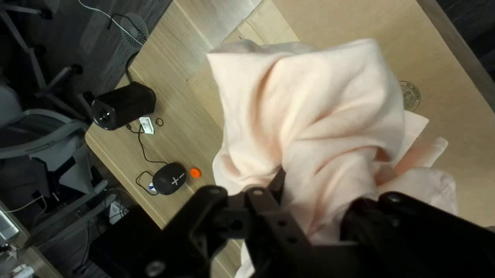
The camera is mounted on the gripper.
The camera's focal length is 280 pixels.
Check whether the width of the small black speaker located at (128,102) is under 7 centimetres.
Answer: No.
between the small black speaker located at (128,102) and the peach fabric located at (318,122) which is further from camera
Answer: The small black speaker.
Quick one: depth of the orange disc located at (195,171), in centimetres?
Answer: About 101.6 centimetres.
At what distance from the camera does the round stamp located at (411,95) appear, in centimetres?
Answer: About 38.3 centimetres.
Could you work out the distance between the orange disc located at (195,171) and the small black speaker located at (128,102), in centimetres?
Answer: About 32.2 centimetres.
